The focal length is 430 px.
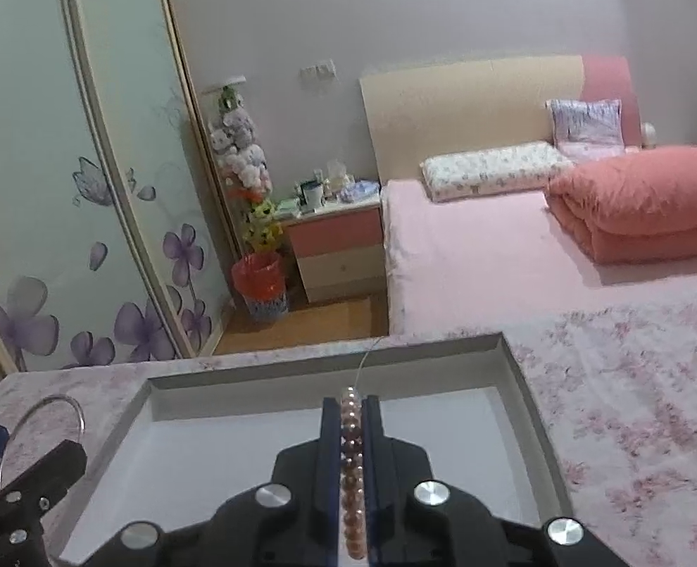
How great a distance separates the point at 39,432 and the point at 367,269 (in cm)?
176.1

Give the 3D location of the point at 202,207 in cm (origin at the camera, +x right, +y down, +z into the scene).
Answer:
(-74.9, -39.6, 211.9)

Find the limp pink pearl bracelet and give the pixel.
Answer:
[353,480]

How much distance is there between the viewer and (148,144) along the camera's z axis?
1.654 metres

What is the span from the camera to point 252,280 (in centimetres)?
203.4

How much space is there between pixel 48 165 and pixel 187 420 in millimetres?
1196

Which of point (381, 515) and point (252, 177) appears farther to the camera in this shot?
point (252, 177)

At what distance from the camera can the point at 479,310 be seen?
0.995 meters

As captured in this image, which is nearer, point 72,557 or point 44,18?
point 72,557

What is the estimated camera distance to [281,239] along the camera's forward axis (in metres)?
2.180

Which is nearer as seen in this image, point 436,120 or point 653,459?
point 653,459

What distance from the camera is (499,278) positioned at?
43.86 inches

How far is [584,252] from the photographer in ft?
3.741

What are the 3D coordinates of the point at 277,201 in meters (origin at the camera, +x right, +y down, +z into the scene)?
(-0.381, -0.446, 2.292)

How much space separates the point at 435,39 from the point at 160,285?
5.687 ft

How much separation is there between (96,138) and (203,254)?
839 millimetres

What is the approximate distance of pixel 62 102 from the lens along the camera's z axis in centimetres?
114.7

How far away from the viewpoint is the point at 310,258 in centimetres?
208.0
